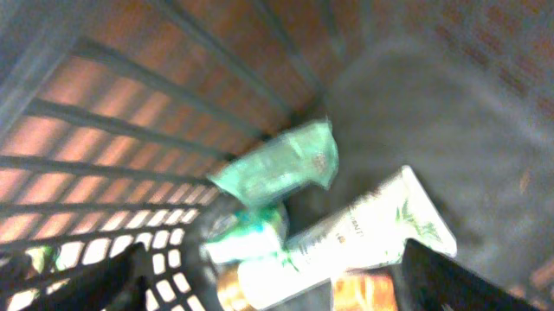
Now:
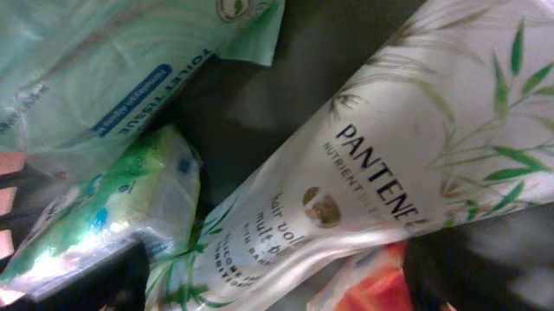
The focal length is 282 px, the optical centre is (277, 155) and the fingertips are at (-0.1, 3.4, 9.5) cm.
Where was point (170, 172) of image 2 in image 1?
[284, 219]
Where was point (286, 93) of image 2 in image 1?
[330, 201]
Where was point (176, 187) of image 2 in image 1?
[284, 225]
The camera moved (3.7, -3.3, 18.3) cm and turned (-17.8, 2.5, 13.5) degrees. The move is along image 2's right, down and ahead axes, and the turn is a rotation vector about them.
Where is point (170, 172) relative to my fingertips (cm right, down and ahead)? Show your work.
In image 1: (284, 219)
Lens distortion: small
With the camera's turn undone = (284, 219) rotated by (17.8, -2.5, -13.5) degrees = (276, 129)
Parallax in x = 276 − 170 = 106 px
Pixels from centre = 276 − 277 = -1 px
Depth = (focal length × move right − pixels from centre × move ahead) / parallax = (282 × 3.7 − (-1) × 18.3) / 106 = (1043.4 − (-18.3)) / 106 = 1061.7 / 106 = 10.0 cm
Right of the camera = (x − centre x) × depth / focal length = (170 − 277) × 10.0 / 282 = -3.8 cm
Down from the camera = (y − centre y) × depth / focal length = (172 − 155) × 10.0 / 282 = 0.6 cm
Offset = (right, down, depth) − fingertips = (-3.8, 0.6, 10.0) − (-0.1, 3.4, 9.5) = (-3.7, -2.8, 0.5) cm
Between the fingers? no
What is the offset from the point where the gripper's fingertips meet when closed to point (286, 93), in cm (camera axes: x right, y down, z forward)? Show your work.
In image 1: (330, 201)
Lens distortion: small
With the camera's turn undone = (330, 201) rotated by (17.8, -2.5, -13.5) degrees = (316, 101)
Parallax in x = 316 − 286 = 30 px
Pixels from centre = 316 − 277 = 39 px
Depth = (focal length × move right − pixels from centre × move ahead) / parallax = (282 × 3.7 − 39 × 18.3) / 30 = (1043.4 − 713.7) / 30 = 329.7 / 30 = 11.0 cm
Right of the camera = (x − centre x) × depth / focal length = (286 − 277) × 11.0 / 282 = 0.4 cm
Down from the camera = (y − centre y) × depth / focal length = (93 − 155) × 11.0 / 282 = -2.4 cm
Offset = (right, down, depth) − fingertips = (0.4, -2.4, 11.0) − (-0.1, 3.4, 9.5) = (0.5, -5.8, 1.5) cm
Between the fingers? no
